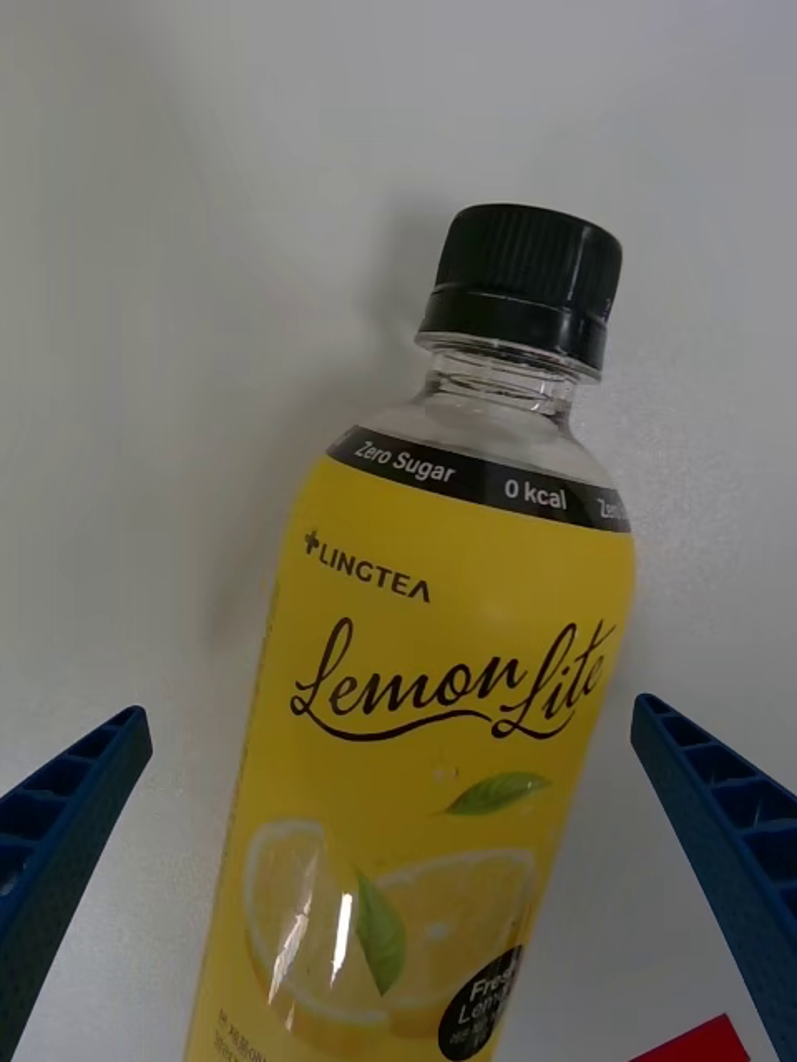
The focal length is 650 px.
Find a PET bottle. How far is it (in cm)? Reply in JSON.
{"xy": [435, 697], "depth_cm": 9.3}
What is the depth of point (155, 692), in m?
0.15
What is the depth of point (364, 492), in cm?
9.7
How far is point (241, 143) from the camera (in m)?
0.14
